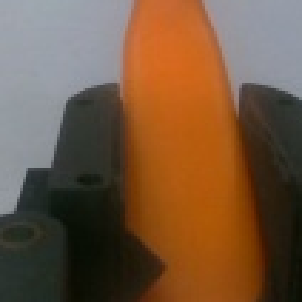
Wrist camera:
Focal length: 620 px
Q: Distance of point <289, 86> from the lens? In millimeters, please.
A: 239 millimeters or so.
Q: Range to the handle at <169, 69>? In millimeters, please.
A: Roughly 125 millimeters from the viewpoint.
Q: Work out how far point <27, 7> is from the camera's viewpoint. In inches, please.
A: Maybe 10.9 inches.
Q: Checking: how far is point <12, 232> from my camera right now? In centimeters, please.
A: About 7.4 centimeters from the camera.
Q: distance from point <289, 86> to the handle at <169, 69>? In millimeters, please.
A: I'd say 125 millimeters.
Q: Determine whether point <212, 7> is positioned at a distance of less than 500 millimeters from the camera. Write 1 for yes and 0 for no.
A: 1
